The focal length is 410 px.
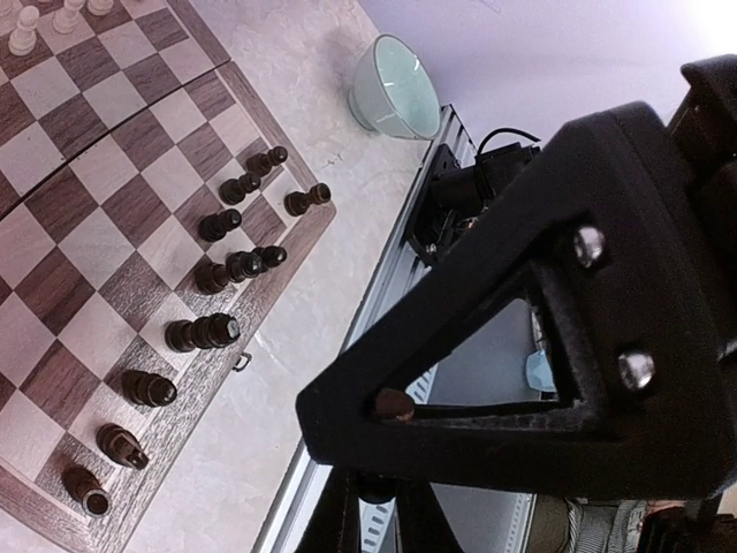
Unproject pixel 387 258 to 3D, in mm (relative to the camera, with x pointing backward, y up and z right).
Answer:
(-402, 18, 17)

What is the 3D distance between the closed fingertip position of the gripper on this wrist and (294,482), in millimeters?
203

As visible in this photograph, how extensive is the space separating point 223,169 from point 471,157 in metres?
0.508

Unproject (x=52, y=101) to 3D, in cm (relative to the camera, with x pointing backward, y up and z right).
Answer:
(-15.0, 8.9, -16.2)

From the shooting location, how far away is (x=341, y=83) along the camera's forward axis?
0.395 meters

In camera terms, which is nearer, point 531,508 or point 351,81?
point 351,81

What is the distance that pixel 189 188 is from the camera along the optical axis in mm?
214

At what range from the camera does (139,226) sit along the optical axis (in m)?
0.188

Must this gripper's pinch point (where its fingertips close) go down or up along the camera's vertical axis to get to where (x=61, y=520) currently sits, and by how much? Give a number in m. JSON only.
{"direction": "down", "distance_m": 0.060}

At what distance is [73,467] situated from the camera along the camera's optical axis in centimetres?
13.6

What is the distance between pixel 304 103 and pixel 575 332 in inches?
13.39

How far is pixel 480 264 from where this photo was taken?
67mm

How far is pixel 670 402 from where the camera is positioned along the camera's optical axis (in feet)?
0.155

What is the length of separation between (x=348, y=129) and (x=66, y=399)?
1.108 feet

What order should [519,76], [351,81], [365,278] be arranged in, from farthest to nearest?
[519,76] > [351,81] > [365,278]

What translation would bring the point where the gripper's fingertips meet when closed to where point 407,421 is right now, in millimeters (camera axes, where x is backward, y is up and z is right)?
(17, 22, 6)

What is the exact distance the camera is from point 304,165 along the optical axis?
29.3cm

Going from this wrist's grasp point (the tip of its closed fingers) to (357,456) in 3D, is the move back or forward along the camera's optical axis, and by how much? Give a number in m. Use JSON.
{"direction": "back", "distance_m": 0.017}

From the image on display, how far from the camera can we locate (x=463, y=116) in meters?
0.639

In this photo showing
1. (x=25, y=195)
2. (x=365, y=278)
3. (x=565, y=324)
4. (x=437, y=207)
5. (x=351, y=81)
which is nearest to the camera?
(x=565, y=324)

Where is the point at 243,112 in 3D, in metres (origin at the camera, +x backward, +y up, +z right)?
(-0.254, 0.113, -0.086)

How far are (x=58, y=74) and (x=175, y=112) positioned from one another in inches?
3.04

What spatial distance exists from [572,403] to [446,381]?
395 mm

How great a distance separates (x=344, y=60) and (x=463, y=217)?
22.9 cm

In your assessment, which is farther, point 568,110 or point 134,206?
point 568,110

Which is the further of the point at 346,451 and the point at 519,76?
the point at 519,76

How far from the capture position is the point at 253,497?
0.236 m
